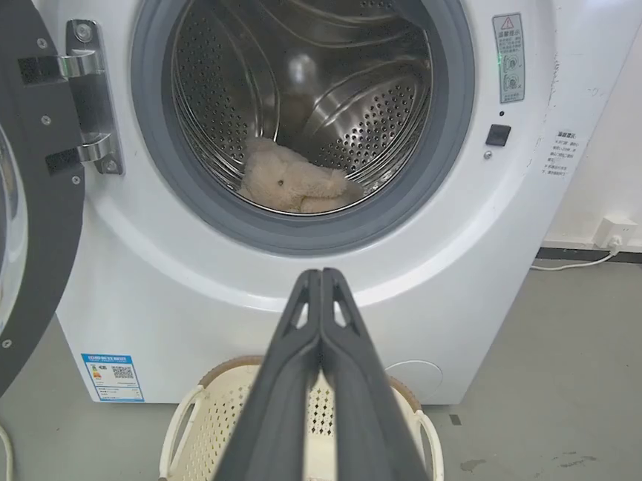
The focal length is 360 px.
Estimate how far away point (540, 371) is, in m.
0.748
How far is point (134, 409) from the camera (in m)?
0.583
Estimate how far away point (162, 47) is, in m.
0.318
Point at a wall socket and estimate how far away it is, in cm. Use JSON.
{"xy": [614, 224], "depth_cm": 106.8}
